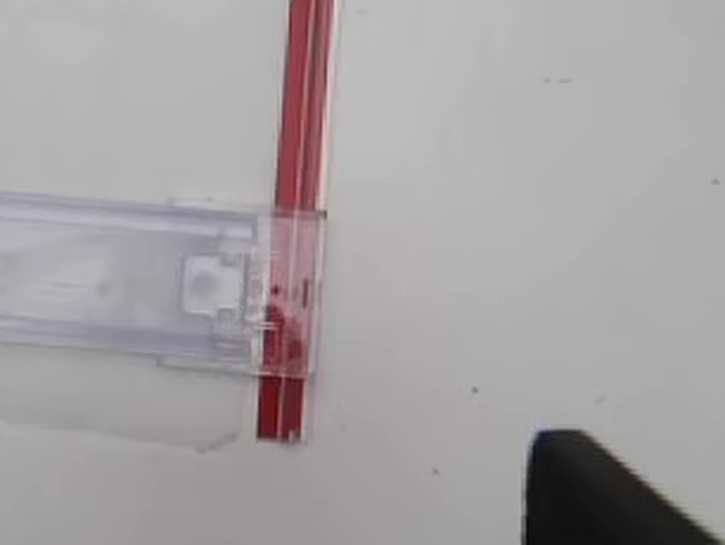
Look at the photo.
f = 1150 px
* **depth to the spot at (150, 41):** 26.2 cm
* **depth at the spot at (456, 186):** 27.2 cm
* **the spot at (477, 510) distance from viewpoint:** 27.4 cm
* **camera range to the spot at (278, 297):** 26.6 cm
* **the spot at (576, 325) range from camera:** 27.6 cm
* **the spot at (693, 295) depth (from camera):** 27.9 cm
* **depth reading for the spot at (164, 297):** 26.3 cm
